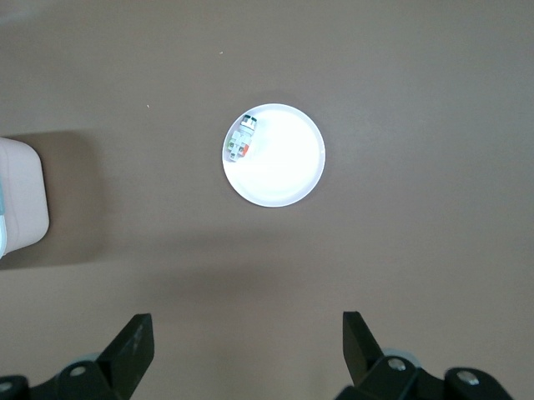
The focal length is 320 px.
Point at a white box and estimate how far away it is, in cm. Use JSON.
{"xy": [25, 221], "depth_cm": 54.9}
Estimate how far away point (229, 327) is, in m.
0.62
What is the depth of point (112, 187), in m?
0.61
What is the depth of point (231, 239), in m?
0.61
